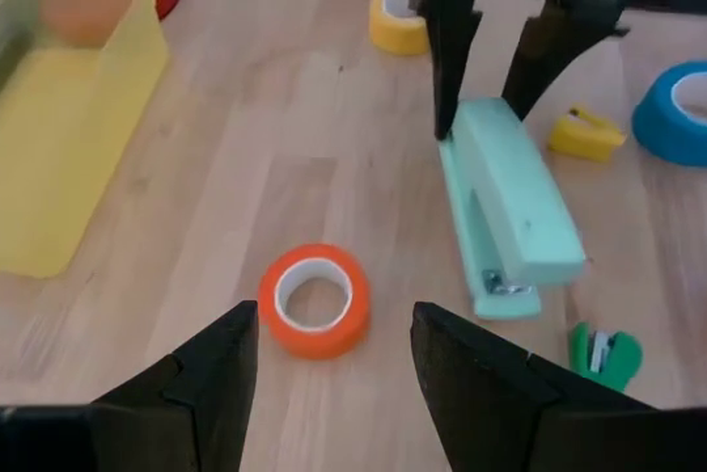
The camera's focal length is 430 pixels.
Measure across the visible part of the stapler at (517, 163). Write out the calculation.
Actual size ≈ 15.3 cm
Endpoints: (517, 46), (517, 316)
Size in the image = 316 − 46 = 270 px
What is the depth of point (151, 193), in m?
0.319
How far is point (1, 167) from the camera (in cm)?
36.0
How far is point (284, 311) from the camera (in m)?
0.236
